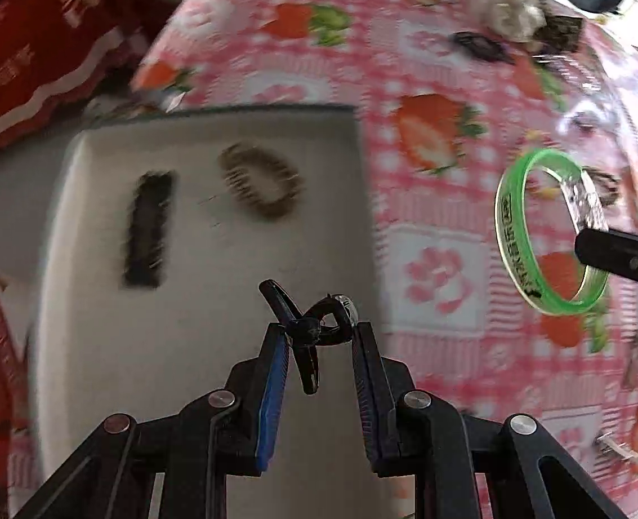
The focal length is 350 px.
<question>Figure out whether the small dark hair clip located at (281, 301) or the white tray located at (176, 356) is nearer the camera. Tell me briefly.</question>
<answer>The small dark hair clip is closer to the camera.</answer>
<question>Is the black comb clip located at (147, 231) at less than 0.3 metres from the camera? Yes or no?</question>
<answer>yes</answer>
<question>I need to know which is nearer the camera, pixel (463, 136) or pixel (441, 304). Tell me briefly.</question>
<answer>Pixel (441, 304), by the look of it.</answer>
<question>How far is it from pixel (481, 61) over to the black comb clip located at (147, 231) (meters)? Tell me briefly.</question>
<answer>About 0.348 metres apart.</answer>
<question>In this picture, how far from the camera is pixel (224, 409) (meters)? Tell me briefly.</question>
<answer>Roughly 0.073 metres from the viewpoint.</answer>
<question>From this vantage point, how far off is pixel (481, 61) (meters)? Tell me briefly.</question>
<answer>Maybe 0.290 metres.</answer>
